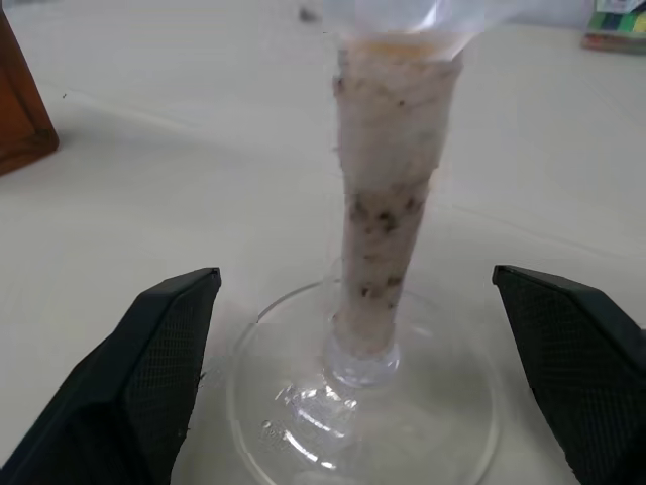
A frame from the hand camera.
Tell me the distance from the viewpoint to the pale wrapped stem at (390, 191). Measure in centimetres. 6.4 centimetres
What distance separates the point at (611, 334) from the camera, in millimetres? 64 millimetres
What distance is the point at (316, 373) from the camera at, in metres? 0.103 metres
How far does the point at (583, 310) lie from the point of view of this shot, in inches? 2.7 inches
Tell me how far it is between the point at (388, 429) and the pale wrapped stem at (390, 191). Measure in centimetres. 6.0 centimetres
